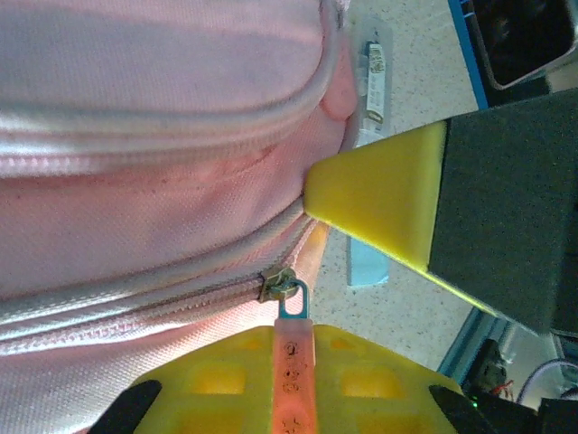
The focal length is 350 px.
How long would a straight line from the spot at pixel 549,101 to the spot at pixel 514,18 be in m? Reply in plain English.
That's roughly 0.498 metres.

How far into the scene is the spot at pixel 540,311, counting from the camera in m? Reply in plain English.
Depth: 0.076 metres.

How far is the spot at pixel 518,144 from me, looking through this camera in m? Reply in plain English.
0.076 metres.

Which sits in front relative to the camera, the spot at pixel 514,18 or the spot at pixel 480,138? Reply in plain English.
Closer: the spot at pixel 480,138

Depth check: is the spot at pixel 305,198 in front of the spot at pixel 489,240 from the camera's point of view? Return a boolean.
False

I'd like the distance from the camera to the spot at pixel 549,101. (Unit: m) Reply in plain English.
About 0.074 metres from the camera.

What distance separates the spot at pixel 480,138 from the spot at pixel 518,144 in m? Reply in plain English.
It comes to 0.008 metres.

